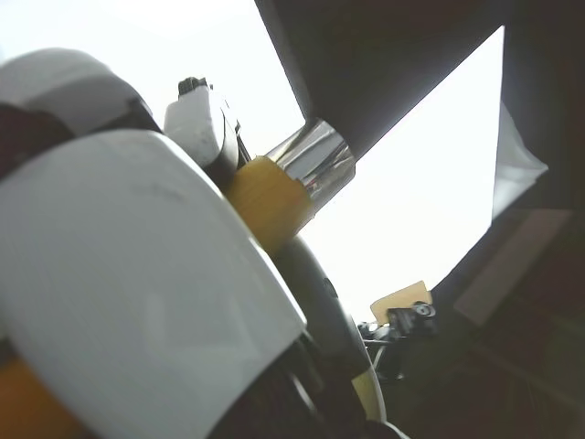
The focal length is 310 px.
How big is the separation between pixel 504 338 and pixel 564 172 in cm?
191.5

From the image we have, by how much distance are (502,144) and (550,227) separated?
2.051 meters

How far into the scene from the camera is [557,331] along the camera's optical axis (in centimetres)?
201.0

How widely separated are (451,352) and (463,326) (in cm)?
21.1

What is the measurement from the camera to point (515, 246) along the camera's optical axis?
2096 millimetres

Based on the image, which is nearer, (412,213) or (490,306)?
(412,213)

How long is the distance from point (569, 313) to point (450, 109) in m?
2.353

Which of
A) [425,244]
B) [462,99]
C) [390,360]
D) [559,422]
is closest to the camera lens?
[390,360]

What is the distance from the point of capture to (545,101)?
53.4 centimetres

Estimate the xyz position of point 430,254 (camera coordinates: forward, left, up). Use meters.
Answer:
(0.607, -0.254, -0.017)

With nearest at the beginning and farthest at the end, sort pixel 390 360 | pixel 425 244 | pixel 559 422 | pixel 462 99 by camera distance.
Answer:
1. pixel 390 360
2. pixel 462 99
3. pixel 425 244
4. pixel 559 422

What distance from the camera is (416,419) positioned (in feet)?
7.051

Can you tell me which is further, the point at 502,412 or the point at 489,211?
the point at 502,412

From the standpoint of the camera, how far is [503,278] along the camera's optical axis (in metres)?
2.074

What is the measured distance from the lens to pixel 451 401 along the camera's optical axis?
2116 millimetres

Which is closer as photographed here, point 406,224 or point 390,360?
point 390,360

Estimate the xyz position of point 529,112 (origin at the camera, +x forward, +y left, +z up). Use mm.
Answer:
(550, -423, 252)

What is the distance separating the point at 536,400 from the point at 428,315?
226.5 centimetres

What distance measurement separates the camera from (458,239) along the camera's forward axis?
64.2 centimetres

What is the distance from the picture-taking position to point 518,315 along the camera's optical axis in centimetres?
215.2

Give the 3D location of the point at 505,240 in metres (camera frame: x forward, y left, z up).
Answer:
(2.136, -1.442, 0.045)

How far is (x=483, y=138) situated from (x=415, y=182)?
0.564 ft

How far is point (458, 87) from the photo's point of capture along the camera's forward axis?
1.421 ft
